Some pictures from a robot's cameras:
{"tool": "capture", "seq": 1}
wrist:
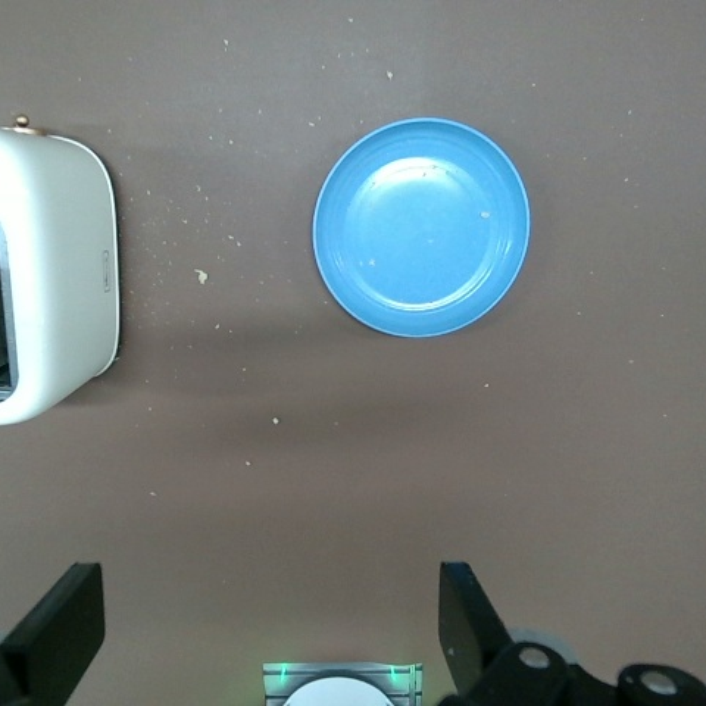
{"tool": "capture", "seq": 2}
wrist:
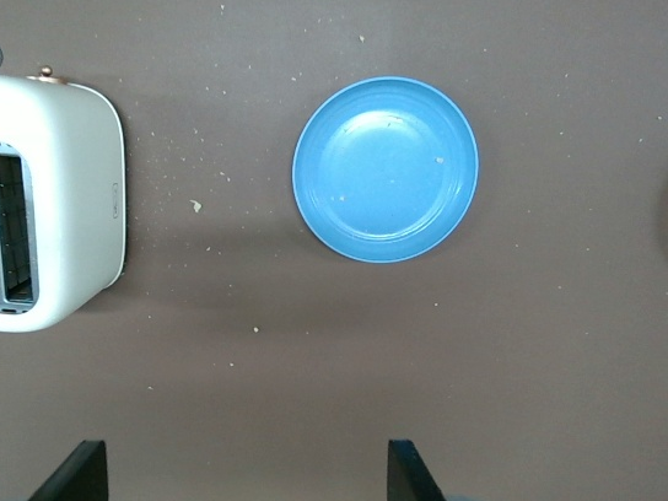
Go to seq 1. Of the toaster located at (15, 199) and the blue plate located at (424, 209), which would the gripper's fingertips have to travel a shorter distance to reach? the toaster
